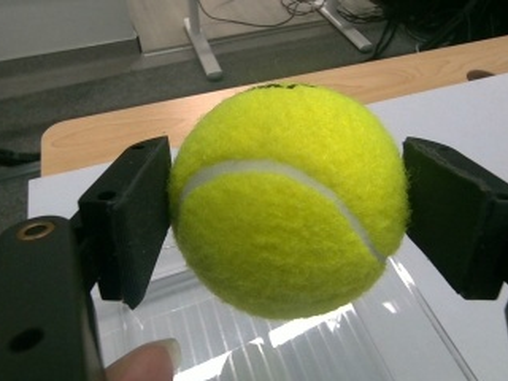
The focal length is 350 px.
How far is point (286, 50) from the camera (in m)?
1.725
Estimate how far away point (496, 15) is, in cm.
135.9
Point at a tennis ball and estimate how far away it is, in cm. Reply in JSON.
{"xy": [288, 186], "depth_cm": 6.6}
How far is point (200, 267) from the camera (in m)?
0.078
